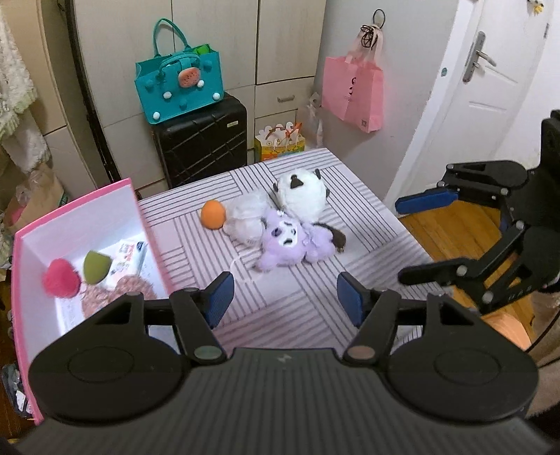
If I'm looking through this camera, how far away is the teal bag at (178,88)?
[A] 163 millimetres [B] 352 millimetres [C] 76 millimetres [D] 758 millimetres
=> [D]
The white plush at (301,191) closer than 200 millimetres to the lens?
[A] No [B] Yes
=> [A]
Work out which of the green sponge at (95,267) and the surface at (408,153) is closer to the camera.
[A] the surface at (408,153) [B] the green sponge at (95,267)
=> [B]
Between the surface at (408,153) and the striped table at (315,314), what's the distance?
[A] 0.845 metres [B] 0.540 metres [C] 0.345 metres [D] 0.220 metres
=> [A]
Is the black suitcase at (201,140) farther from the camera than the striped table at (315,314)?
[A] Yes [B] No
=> [A]
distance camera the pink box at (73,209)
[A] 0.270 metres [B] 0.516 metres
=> [A]
